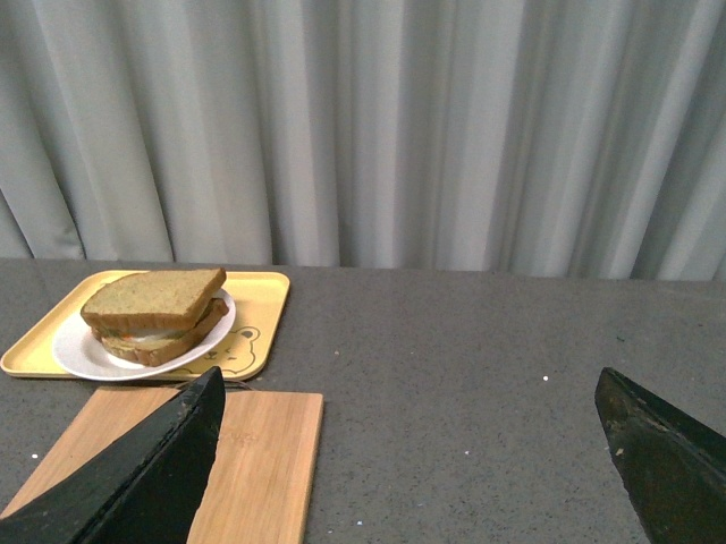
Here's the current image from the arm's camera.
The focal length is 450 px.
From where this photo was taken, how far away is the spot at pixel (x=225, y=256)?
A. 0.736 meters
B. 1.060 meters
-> A
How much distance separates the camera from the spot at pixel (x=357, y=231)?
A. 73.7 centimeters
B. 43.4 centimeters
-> A
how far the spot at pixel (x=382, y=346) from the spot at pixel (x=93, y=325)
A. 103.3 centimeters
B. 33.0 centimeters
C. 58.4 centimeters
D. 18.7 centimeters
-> B
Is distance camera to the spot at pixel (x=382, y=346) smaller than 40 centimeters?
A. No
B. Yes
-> A
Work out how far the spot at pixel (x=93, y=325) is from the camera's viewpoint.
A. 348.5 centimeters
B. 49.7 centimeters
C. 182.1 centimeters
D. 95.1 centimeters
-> B
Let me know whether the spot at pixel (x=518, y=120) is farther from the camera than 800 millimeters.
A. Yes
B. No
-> B
